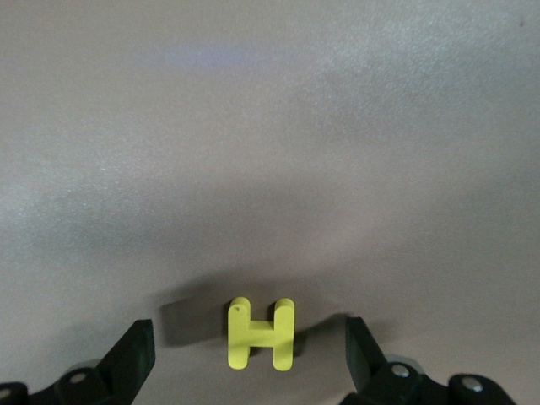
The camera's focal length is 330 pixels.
Operator: gap between jaw tips and the yellow foam letter?
Robot: 1.9 centimetres.
